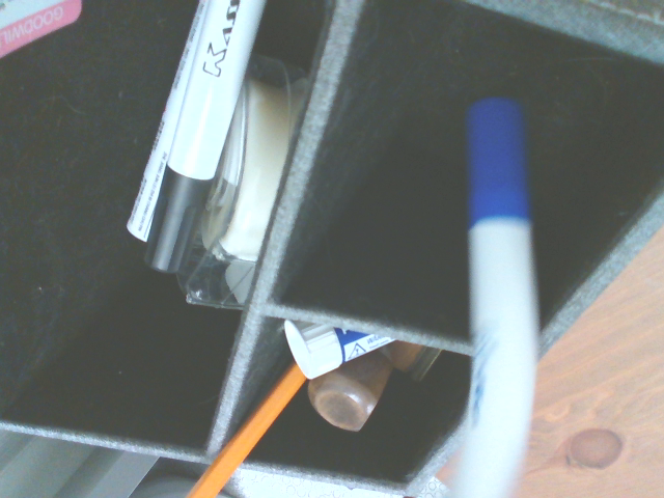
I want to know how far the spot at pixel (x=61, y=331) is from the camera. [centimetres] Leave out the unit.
21.2

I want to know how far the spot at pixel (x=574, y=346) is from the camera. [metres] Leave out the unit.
0.249

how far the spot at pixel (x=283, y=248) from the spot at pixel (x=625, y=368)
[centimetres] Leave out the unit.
17.3

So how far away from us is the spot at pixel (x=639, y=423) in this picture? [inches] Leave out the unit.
10.3

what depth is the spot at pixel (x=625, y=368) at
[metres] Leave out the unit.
0.246

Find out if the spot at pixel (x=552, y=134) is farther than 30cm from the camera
no

